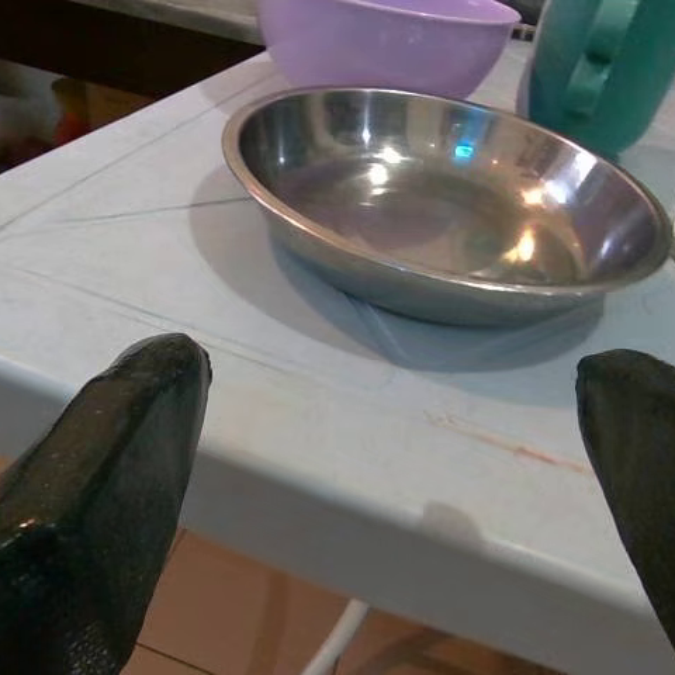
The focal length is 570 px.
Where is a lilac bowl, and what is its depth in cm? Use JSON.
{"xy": [438, 48], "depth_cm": 26.4}
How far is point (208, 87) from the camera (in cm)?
32.2
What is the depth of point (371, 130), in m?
0.257
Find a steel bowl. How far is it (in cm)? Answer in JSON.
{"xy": [447, 211], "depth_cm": 24.7}
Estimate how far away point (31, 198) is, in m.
0.207
